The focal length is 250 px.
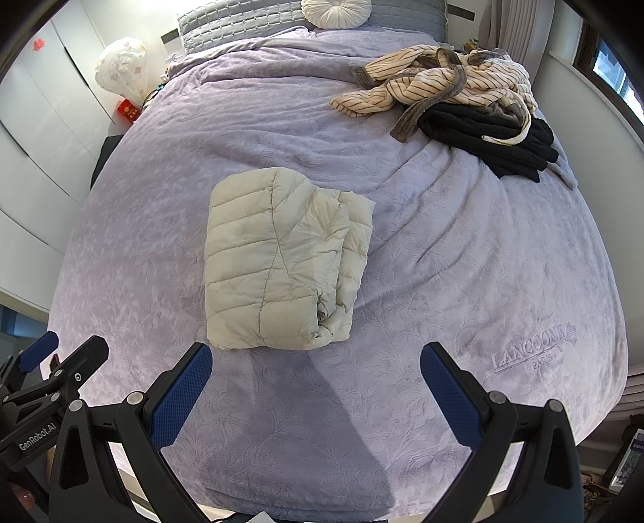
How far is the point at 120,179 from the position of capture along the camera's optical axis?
611mm

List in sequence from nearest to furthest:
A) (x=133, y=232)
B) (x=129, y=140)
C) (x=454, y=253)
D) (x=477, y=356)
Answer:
(x=477, y=356), (x=454, y=253), (x=133, y=232), (x=129, y=140)

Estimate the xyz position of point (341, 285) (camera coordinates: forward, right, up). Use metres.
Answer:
(0.319, 0.033, -0.013)

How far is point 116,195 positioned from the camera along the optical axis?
57.8cm

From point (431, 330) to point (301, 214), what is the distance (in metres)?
0.262

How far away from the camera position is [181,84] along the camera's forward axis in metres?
0.840

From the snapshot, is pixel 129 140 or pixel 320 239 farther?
pixel 129 140

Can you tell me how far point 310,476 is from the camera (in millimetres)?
266

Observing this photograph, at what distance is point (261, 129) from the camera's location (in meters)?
0.584

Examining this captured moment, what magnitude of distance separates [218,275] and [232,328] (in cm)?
8.1

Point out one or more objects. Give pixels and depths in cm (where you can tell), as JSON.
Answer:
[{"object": "wardrobe doors", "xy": [36, 133]}, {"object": "puffer jacket", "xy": [278, 262], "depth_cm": 31.6}, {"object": "dark garment", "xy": [470, 137], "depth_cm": 42.9}, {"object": "lavender bedspread", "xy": [462, 250], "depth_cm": 38.2}, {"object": "headboard", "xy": [241, 15]}]

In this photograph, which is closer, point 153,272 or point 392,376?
point 392,376

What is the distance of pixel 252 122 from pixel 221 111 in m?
0.207

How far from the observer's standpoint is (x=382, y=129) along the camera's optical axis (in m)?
0.539

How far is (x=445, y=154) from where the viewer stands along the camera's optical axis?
1.552 feet

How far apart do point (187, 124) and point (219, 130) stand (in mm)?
227

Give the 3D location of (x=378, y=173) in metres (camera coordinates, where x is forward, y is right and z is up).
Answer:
(0.484, 0.131, 0.217)

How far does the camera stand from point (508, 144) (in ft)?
1.331
